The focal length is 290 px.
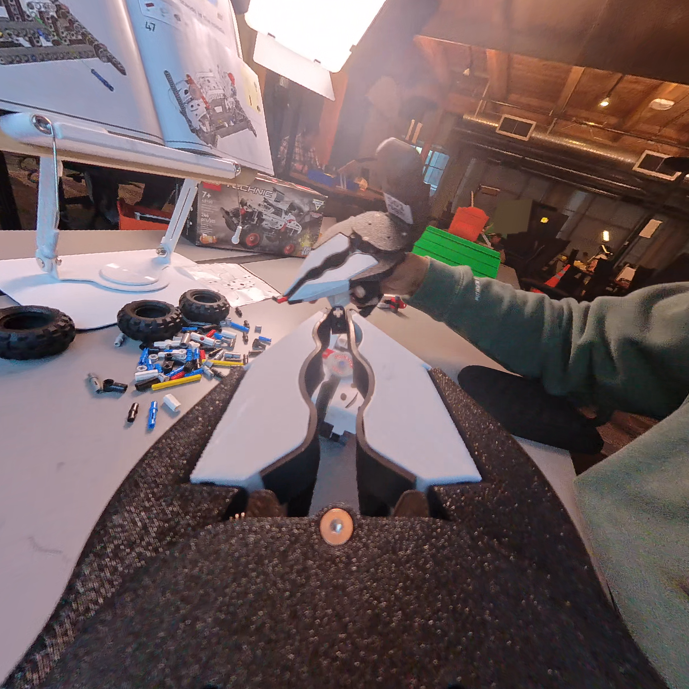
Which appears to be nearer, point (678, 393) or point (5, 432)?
point (5, 432)

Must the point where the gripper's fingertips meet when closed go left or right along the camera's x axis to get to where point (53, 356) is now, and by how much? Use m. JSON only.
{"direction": "left", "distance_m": 0.246}

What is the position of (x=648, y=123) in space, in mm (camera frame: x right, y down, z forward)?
(4741, -3449, 4506)

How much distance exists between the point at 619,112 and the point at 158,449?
7.323 metres

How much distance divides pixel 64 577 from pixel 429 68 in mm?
6715

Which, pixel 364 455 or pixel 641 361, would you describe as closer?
pixel 364 455

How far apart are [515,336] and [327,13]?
67.3 cm

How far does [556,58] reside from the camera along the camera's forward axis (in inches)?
117.04

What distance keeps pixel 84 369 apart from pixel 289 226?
482 mm

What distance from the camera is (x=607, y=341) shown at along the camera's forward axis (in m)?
0.343

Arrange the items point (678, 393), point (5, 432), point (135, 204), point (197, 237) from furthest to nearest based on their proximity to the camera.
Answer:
point (135, 204) → point (197, 237) → point (678, 393) → point (5, 432)

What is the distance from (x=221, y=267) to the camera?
0.481m

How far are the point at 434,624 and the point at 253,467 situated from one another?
0.143 ft

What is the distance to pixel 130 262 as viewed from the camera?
15.81 inches

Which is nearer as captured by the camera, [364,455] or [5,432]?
[364,455]

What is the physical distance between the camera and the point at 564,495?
0.946 feet

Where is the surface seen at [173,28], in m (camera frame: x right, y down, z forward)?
(-0.167, -0.307, 0.282)

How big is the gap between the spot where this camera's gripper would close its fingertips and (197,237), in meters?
0.510

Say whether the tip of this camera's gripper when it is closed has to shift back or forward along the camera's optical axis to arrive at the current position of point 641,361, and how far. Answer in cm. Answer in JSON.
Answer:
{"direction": "forward", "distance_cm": 16.7}

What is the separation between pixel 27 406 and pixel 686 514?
1.544ft

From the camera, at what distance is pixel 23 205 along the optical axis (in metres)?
1.898

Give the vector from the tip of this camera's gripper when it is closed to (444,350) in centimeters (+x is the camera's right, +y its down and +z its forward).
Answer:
(17.2, 2.4, 34.2)

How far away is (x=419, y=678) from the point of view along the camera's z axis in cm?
3.7

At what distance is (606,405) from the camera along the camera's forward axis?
0.363 meters

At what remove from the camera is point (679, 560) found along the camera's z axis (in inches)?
7.63

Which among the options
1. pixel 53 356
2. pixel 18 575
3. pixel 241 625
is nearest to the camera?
pixel 241 625

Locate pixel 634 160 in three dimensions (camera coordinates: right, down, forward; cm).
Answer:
(469.6, -298.6, 468.4)
